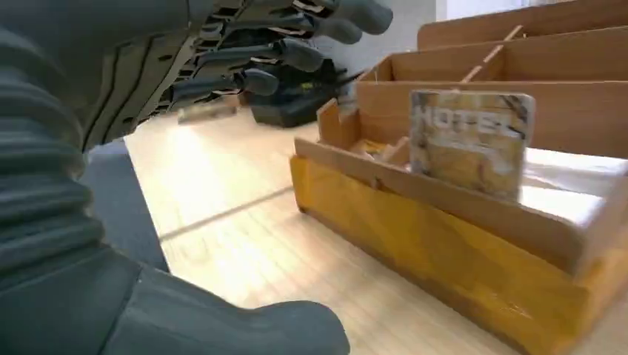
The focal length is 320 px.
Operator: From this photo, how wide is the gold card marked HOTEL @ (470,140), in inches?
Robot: 2.0 inches
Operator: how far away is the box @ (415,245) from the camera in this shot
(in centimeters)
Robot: 18.1 centimeters
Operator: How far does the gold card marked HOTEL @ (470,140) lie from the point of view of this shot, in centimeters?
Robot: 13.8 centimeters
